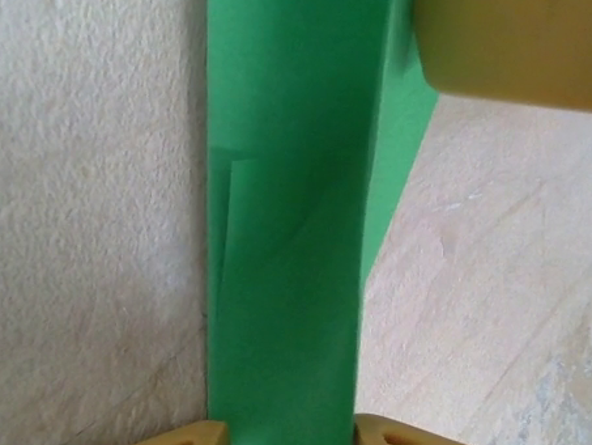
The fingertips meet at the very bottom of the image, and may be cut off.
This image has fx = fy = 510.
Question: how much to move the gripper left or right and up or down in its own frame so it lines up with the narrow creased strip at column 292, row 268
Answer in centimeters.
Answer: 0.1 centimeters to the right, then 3.2 centimeters up

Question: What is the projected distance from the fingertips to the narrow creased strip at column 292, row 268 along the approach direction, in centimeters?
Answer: 0.6 centimeters

